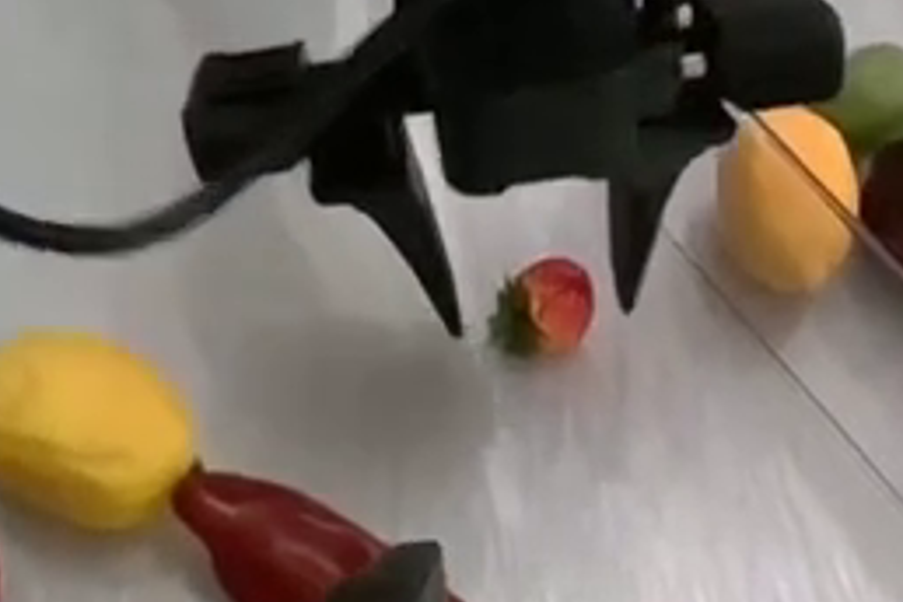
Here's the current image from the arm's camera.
1. Horizontally in the camera view, the space between the strawberry near [544, 320] and the red pepper near [285, 547] lies on which side of the strawberry near [544, 320], left or right?
Left
2. Suppose the red pepper near [285, 547] gets nudged to the right in the picture; would it end up more centred?
Yes
3. Which of the strawberry near [544, 320] or the red pepper near [285, 547] would a wiper moving downward from the image's top border reach sooner?
The strawberry
